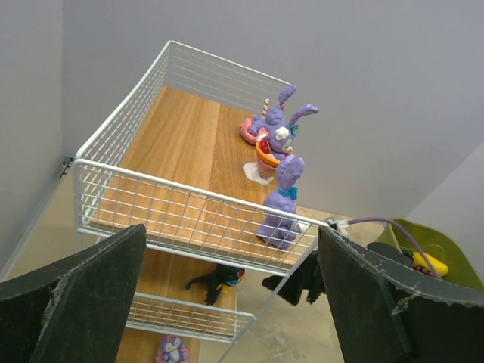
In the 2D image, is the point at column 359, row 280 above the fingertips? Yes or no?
No.

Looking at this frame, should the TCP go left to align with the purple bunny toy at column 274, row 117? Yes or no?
no

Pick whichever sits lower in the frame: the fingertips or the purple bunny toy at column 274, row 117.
In the frame, the fingertips appear lower than the purple bunny toy at column 274, row 117.

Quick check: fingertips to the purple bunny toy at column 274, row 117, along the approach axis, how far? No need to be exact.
It's 25 cm.

